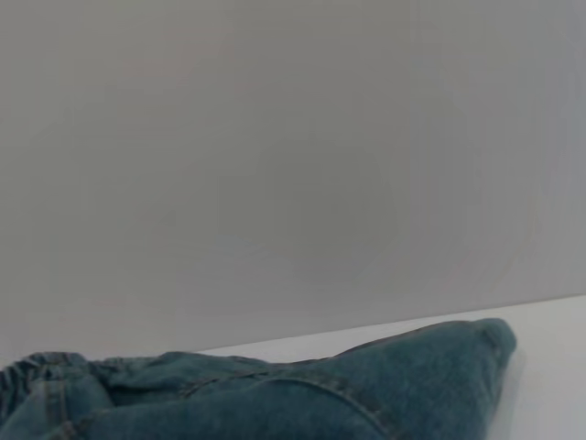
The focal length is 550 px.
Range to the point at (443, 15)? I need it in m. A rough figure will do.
0.34 m

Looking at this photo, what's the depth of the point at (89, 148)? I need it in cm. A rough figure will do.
46 cm

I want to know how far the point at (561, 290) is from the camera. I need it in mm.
389 mm

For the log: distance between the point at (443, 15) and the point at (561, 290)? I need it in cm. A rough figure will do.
20 cm

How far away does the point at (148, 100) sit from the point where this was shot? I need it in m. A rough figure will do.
0.43 m

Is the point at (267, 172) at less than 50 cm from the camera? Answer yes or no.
yes

